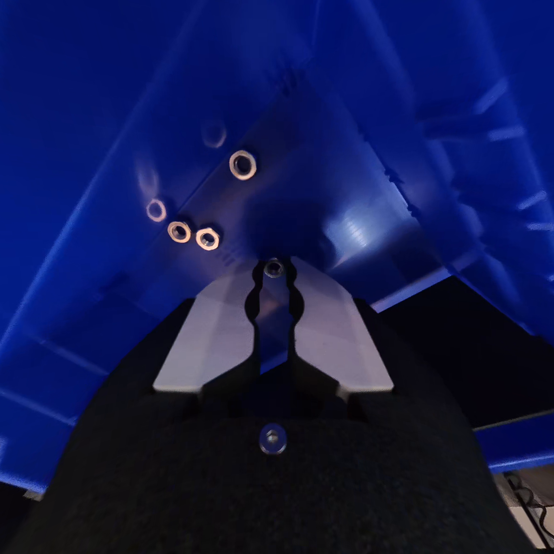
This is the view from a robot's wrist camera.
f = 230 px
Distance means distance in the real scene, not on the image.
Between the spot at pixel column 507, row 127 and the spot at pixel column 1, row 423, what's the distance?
197 millimeters.
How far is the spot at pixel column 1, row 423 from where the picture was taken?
103 millimeters.
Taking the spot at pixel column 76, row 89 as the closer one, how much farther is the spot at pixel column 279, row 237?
97 millimeters.
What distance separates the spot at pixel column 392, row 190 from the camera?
119 millimeters.
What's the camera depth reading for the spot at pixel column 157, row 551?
36 millimeters.
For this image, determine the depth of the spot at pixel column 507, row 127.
42 millimeters.
